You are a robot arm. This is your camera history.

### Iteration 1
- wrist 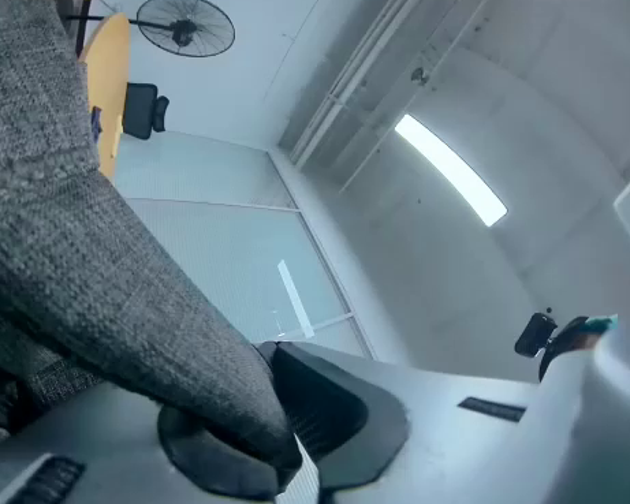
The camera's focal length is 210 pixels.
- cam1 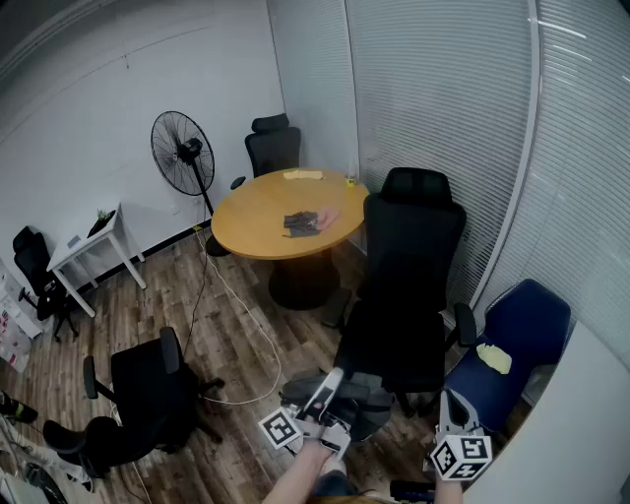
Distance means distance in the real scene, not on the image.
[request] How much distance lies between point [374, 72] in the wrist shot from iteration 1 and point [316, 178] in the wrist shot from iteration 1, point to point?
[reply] ~1.57 m.

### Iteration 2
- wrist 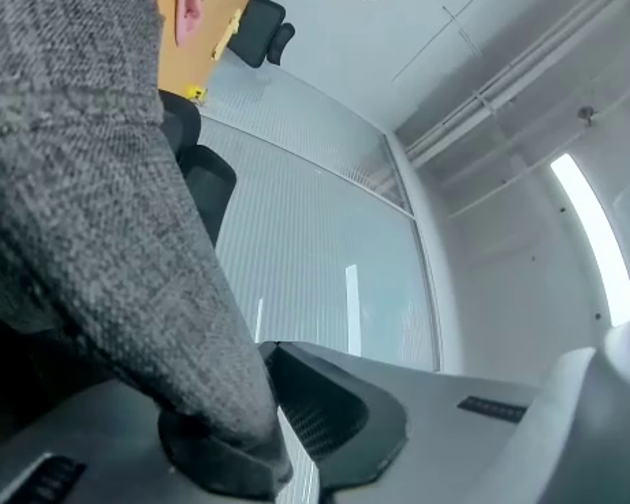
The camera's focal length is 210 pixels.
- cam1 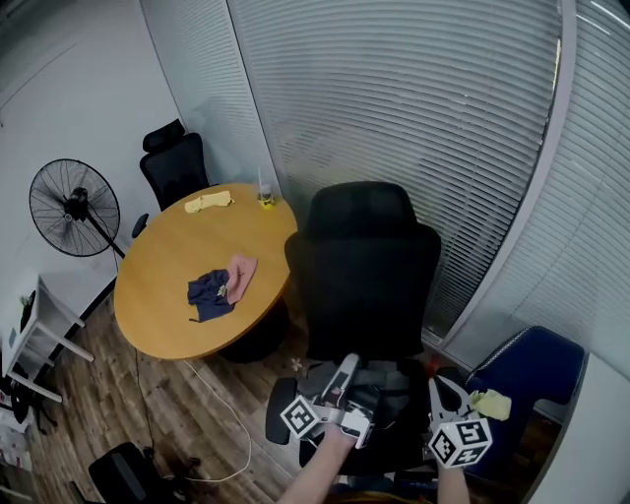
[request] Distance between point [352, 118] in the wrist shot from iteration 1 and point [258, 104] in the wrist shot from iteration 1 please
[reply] ~1.28 m.
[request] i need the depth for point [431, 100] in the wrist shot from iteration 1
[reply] ~2.11 m.
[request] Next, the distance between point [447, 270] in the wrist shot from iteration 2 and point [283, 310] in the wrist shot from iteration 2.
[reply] ~1.55 m.
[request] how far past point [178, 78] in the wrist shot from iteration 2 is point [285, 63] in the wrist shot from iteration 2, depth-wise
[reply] ~0.94 m.
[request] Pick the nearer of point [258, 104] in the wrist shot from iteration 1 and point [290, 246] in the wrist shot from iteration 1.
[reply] Point [290, 246] in the wrist shot from iteration 1.
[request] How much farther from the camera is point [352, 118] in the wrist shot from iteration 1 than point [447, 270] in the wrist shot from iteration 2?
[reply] 0.88 m.
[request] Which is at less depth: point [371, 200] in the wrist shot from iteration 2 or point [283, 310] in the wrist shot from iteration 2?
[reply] Point [283, 310] in the wrist shot from iteration 2.
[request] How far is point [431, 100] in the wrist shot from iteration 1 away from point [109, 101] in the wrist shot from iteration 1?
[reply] ~3.12 m.
